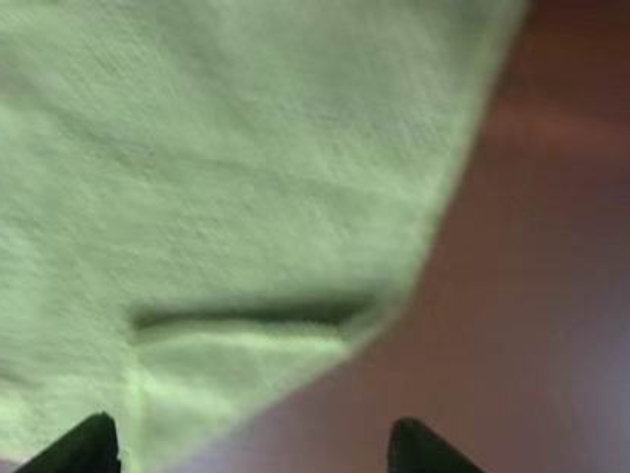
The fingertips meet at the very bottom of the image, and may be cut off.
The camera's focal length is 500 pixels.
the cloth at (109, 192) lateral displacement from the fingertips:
left: 5.5 centimeters
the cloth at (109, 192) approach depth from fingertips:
11.7 centimeters
